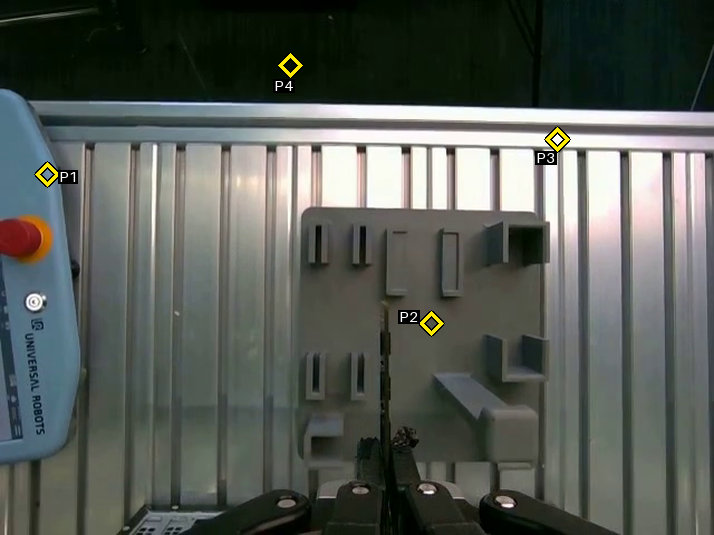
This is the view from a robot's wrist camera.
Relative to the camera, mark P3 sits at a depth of 39.5 cm.
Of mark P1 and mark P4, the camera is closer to mark P1.
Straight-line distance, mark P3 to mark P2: 20.1 cm.
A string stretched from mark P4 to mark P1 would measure 100.6 cm.
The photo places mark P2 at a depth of 38.0 cm.
